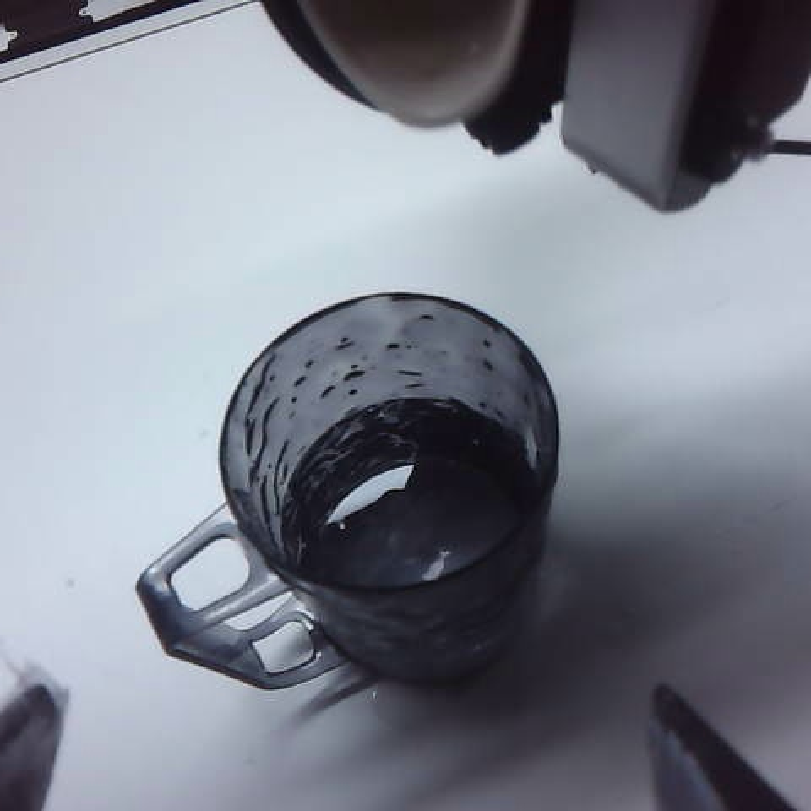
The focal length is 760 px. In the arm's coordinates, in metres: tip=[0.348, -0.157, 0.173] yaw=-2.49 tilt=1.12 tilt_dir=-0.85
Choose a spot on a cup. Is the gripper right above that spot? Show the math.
Cup: at (392, 429)
Going straight down, the gripper lands: below the image
Offset right in the image ≈ -0.014 m
Offset up in the image ≈ 0.106 m
Image right, in the arm's axes = (cos(yaw), sin(yaw)) = (cos(-2.49), sin(-2.49)) = (-0.795, -0.606)
Image up, in the arm's axes = (-sin(yaw), cos(yaw)) = (0.606, -0.795)
Move = offset right × image right + offset up × image up = -0.014 × (-0.795, -0.606) + 0.106 × (0.606, -0.795) = (0.075, -0.076) m
Goal = tip + move = (0.348, -0.157) + (0.075, -0.076) = (0.423, -0.233) m
Distance to move = √(0.075² + (-0.076)²) = 0.107 m
Lined up (within 0.02 m)? 0.107 ≥ 0.02, so no
